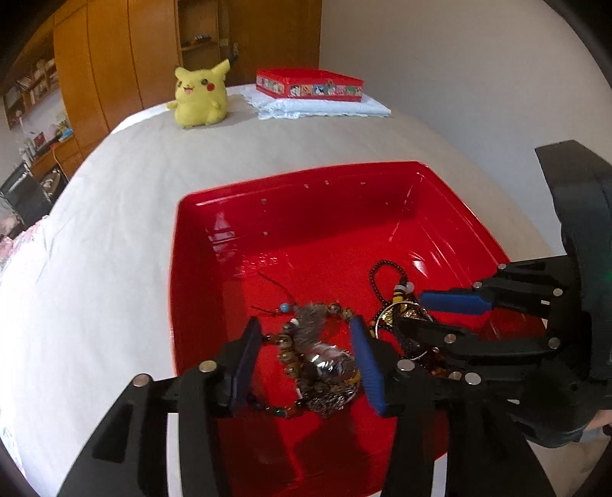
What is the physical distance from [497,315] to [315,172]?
22.1 centimetres

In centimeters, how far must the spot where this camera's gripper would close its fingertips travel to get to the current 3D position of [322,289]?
7.8

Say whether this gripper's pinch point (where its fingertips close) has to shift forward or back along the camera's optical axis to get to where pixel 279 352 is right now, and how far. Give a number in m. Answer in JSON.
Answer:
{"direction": "forward", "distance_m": 0.038}

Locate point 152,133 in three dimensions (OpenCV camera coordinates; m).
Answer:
(-0.394, -0.325, 0.442)

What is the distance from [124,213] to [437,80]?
4.571 ft

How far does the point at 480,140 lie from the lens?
74.7cm

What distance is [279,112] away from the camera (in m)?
0.461

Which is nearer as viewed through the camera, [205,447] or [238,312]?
[205,447]

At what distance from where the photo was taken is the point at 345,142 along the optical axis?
387 millimetres

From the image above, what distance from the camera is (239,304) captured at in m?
0.194

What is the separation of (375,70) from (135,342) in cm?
187.2

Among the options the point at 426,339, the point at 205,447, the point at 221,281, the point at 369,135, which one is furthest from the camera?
the point at 369,135

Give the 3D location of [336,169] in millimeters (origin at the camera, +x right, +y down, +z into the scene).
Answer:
(28, -85, 208)

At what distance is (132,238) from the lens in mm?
231

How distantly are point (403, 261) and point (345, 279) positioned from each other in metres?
0.067

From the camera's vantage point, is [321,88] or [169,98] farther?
[169,98]

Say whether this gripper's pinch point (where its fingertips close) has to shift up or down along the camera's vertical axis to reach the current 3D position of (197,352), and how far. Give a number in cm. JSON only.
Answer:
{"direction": "down", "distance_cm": 2.3}

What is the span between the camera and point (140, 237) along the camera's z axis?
23.3cm

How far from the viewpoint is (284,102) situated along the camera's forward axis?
17.27 inches

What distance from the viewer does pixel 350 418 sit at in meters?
0.141

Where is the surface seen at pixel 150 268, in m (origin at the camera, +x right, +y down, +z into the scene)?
(-0.163, 0.009, 0.208)

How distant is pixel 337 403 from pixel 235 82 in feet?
8.706

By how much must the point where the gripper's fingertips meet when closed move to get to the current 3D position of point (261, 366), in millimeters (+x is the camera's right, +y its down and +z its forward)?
(-33, 46, 33)

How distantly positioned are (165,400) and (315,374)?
3.96 inches

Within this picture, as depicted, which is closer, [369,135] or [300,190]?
[300,190]

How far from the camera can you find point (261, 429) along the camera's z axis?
133mm

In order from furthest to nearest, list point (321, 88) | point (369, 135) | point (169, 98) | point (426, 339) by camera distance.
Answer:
point (169, 98), point (321, 88), point (369, 135), point (426, 339)
